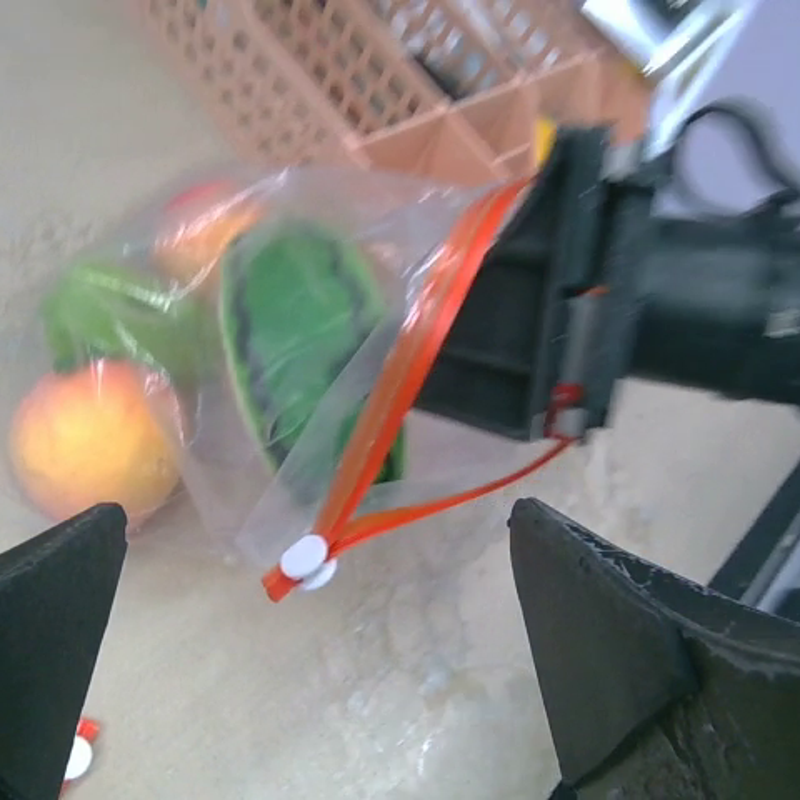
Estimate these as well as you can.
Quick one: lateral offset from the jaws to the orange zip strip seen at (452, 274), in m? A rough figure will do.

0.04 metres right.

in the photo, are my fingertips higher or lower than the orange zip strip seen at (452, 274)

Lower.

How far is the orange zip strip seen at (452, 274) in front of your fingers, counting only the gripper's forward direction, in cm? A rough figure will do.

8 centimetres.

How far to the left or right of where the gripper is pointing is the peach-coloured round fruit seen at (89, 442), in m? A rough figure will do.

0.10 metres left.

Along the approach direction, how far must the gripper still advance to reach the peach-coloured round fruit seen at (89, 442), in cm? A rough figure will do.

9 centimetres.

